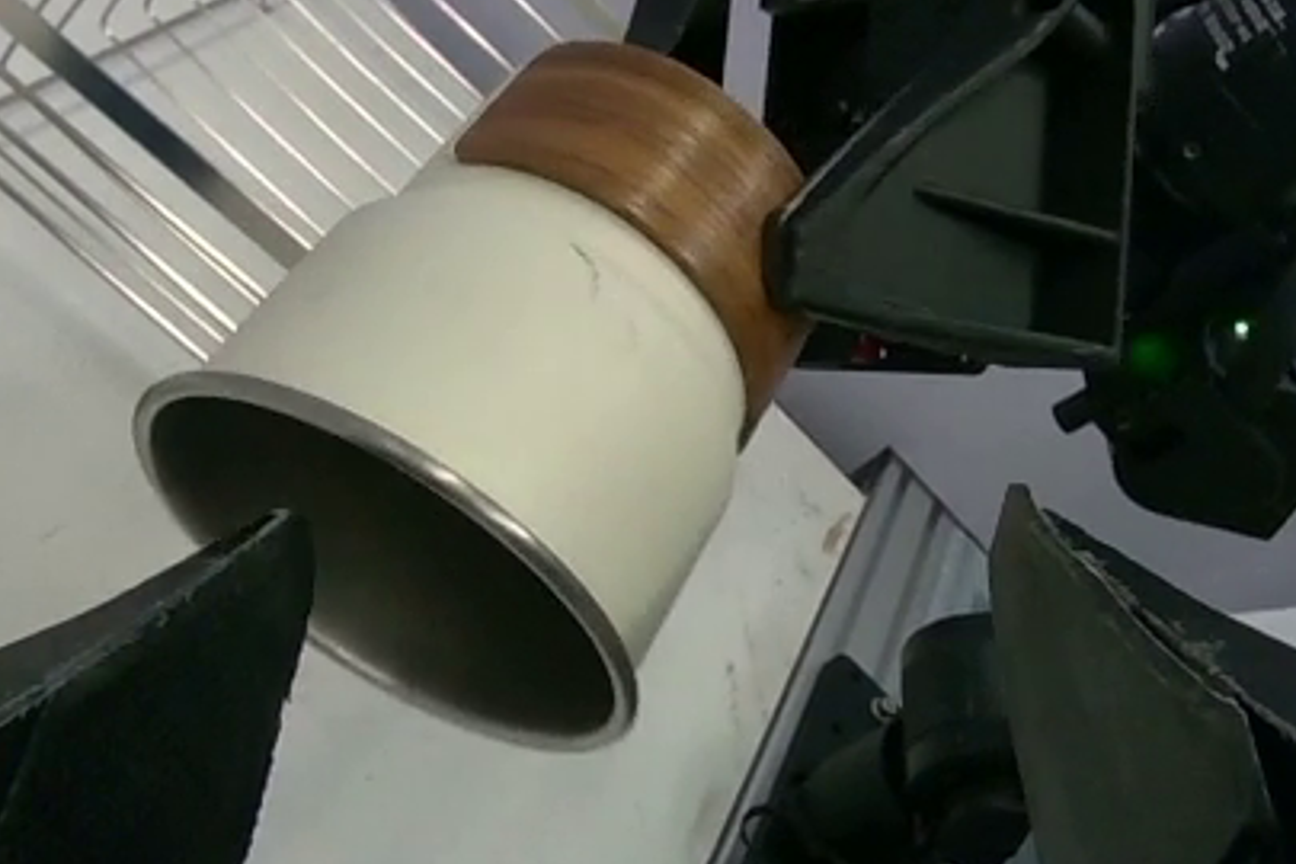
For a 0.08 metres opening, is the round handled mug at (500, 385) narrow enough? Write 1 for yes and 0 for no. 1
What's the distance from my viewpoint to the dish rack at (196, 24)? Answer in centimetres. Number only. 60.4
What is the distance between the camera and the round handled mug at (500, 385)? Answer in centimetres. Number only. 14.8
